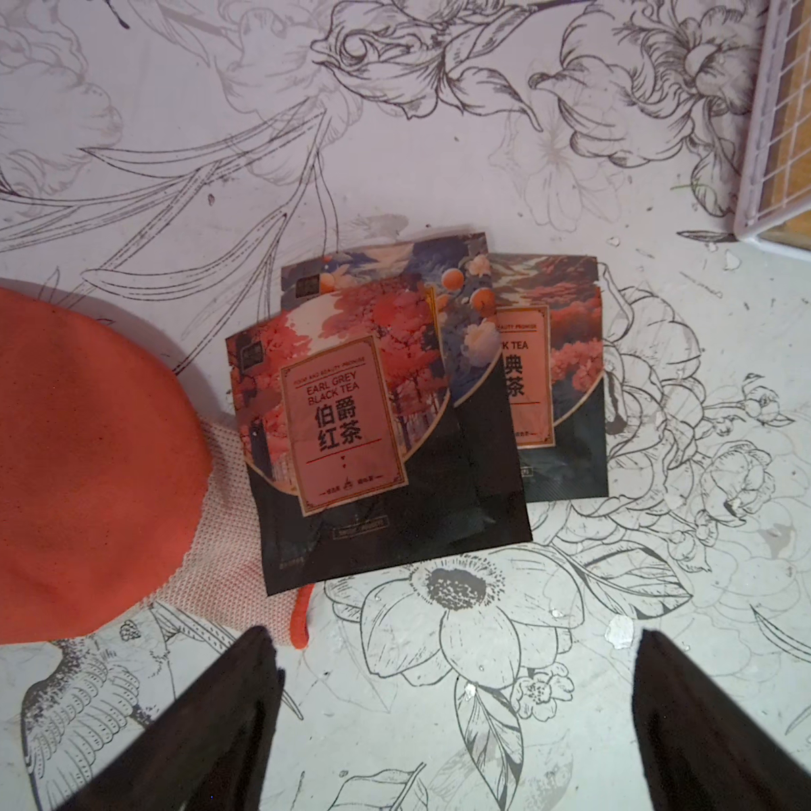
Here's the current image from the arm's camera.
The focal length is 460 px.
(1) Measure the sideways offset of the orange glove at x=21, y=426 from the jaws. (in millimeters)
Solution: 150 to the left
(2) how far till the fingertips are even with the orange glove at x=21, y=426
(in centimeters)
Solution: 7.3
